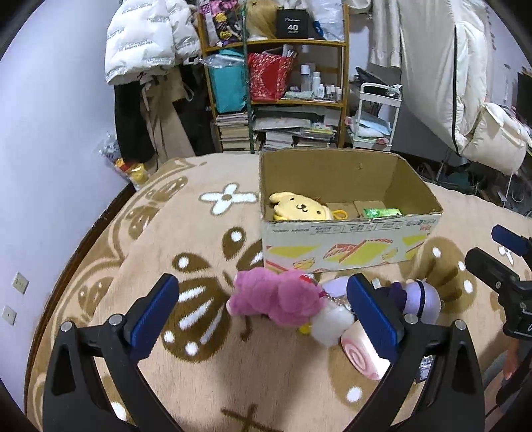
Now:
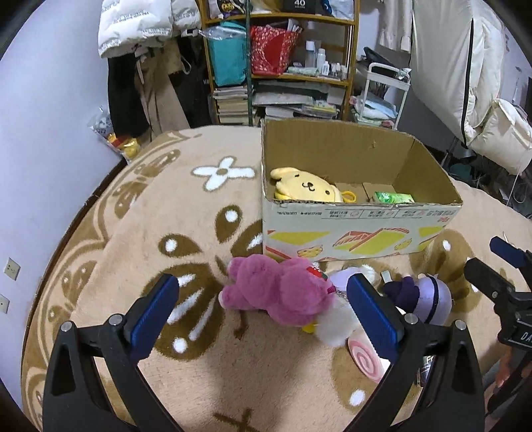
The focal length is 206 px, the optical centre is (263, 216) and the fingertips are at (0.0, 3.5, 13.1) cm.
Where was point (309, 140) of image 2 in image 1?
[302, 167]
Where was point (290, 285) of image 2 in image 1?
[286, 292]
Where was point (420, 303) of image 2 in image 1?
[407, 305]
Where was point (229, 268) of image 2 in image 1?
[235, 280]
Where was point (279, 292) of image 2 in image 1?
[277, 298]
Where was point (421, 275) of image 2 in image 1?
[409, 281]
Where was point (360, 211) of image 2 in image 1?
[342, 226]
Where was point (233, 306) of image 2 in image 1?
[239, 312]
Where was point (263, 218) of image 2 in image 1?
[262, 237]
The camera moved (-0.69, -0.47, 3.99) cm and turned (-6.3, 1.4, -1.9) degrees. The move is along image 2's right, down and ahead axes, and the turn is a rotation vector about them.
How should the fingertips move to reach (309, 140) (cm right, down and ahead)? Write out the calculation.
Match in image 1: (302, 167)
Lens distortion: small
Corrected for the turn = (302, 167) rotated by (6.3, -1.4, 1.9) degrees = (300, 144)
Shift in x = 300 − 309 = -9 px, too small to triangulate
Depth by eye ≈ 26.2 cm
Right of the camera ≈ 6.3 cm
Down from the camera ≈ -10.4 cm
Offset = (right, down, depth) − fingertips = (6.3, -10.4, 26.2) − (0.0, 3.5, 13.1) = (6.3, -13.9, 13.1) cm
If I closed now, would that point be between the fingertips? no
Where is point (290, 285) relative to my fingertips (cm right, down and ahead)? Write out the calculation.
Match in image 1: (286, 292)
Lens distortion: small
Corrected for the turn = (286, 292) rotated by (6.3, -1.4, 1.9) degrees = (278, 268)
Shift in y = 268 − 285 = -17 px
Pixels from centre = 268 − 216 = 52 px
Depth = (focal length × move down − pixels from centre × move ahead) / shift = (206 × (-0.47) − 52 × 3.99) / (-17) = (-96.82 − 207.48) / (-17) = -304.3 / (-17) = 17.9 cm
Right of the camera ≈ 2.5 cm
Down from the camera ≈ 6.3 cm
Offset = (right, down, depth) − fingertips = (2.5, 6.3, 17.9) − (0.0, 3.5, 13.1) = (2.5, 2.8, 4.8) cm
If I closed now, would that point be between the fingertips? no
